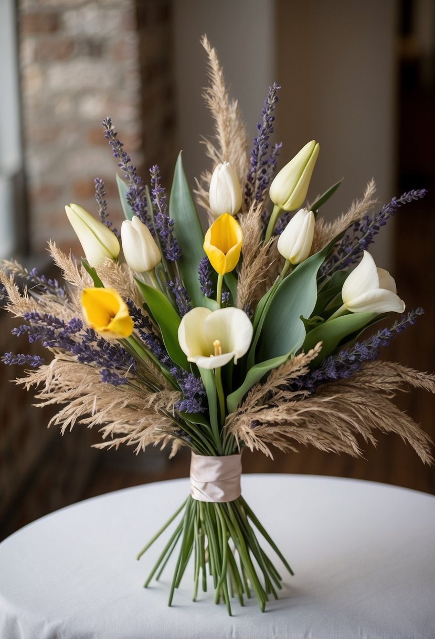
How far is the satin ribbon wrap from where the picture was taken? -> 119.2 cm
What's the camera's distance to the lavender flower spike @ (260, 153)? -> 116.4 cm
Are the camera and the beige feathery plume @ (338, 414) separated by more than 50 cm? -> yes
Distance of the green leaf @ (187, 232) from camera < 200 cm? -> yes
Can you tell me which is farther away, the spot at pixel (179, 206) or the spot at pixel (377, 510)? -> the spot at pixel (377, 510)
So how far is the dried lavender sprig @ (354, 355) from the lavender flower spike @ (260, 153)? -> 21.4 cm
Judging from the image, how far is the spot at pixel (377, 510) from the green leaf @ (187, 232)? -> 41.3 cm
